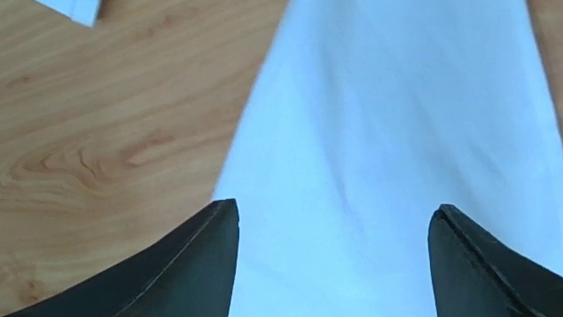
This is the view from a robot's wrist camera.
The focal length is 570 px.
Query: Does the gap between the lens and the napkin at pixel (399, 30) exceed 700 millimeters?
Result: no
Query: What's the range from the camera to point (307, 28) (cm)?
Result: 35.6 centimeters from the camera.
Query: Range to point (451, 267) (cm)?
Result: About 11.5 centimeters from the camera.
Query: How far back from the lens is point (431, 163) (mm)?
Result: 335 millimeters.
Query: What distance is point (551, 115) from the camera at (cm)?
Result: 30.1 centimeters from the camera.
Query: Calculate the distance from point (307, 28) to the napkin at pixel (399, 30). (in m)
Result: About 0.059 meters.
